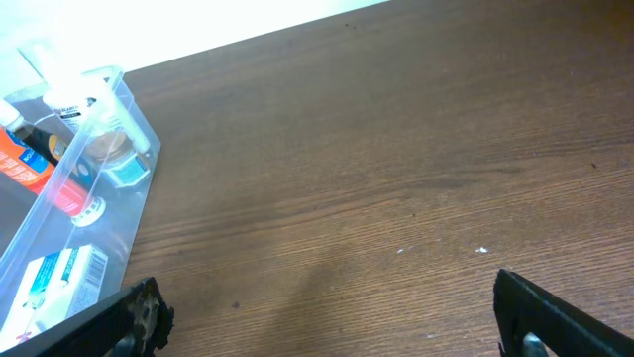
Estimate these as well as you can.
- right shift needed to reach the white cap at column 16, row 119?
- No.
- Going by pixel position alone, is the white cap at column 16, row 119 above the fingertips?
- Yes.
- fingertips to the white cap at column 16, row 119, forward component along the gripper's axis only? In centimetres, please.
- 21 cm.
